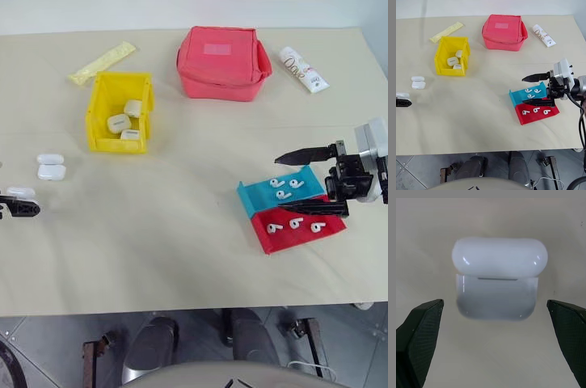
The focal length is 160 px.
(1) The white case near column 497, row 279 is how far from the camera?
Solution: It's 3.7 inches away.
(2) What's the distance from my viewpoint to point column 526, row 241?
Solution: Depth: 3.5 inches.
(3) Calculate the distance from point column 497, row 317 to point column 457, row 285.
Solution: About 1.3 inches apart.
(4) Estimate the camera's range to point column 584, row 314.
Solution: Somewhere near 2.8 inches.
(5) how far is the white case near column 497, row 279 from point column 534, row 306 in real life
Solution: Roughly 1.1 inches.
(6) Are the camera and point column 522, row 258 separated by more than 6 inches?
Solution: no
